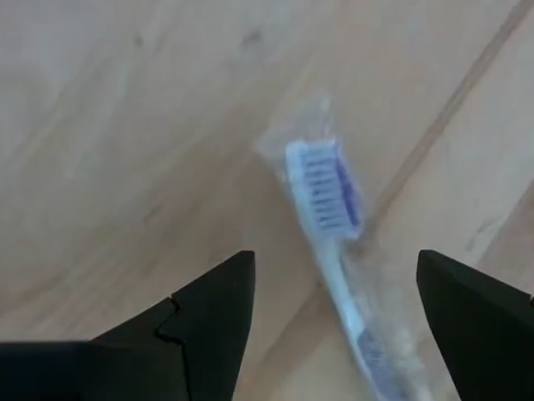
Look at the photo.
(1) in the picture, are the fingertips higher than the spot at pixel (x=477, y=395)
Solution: Yes.
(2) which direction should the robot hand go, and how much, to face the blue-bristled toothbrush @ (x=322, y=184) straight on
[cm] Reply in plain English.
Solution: The planar move that aligns the end effector with the blue-bristled toothbrush @ (x=322, y=184) is 0.4 centimetres to the left and 2.1 centimetres up.
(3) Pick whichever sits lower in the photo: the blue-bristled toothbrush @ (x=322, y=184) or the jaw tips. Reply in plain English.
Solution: In the photo, the jaw tips appear lower than the blue-bristled toothbrush @ (x=322, y=184).
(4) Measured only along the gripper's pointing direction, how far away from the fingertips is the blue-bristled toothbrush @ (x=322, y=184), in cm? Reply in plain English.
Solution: Ignoring sideways offset, the blue-bristled toothbrush @ (x=322, y=184) is ahead of the fingertips along the tool axis by 1.0 centimetres.
